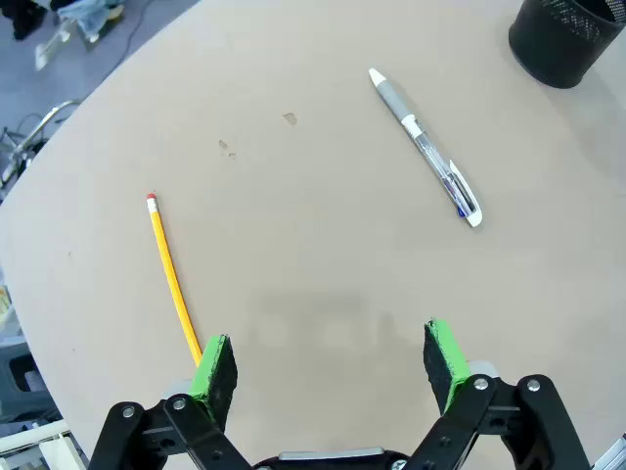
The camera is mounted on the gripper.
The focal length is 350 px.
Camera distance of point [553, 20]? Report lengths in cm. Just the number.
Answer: 16.8
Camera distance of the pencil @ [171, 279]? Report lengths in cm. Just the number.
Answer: 26.3
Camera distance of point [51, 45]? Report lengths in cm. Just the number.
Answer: 132.9
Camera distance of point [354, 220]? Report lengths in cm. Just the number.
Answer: 25.1
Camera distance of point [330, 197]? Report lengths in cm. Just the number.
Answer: 25.5
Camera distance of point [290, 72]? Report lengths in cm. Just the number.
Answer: 26.8
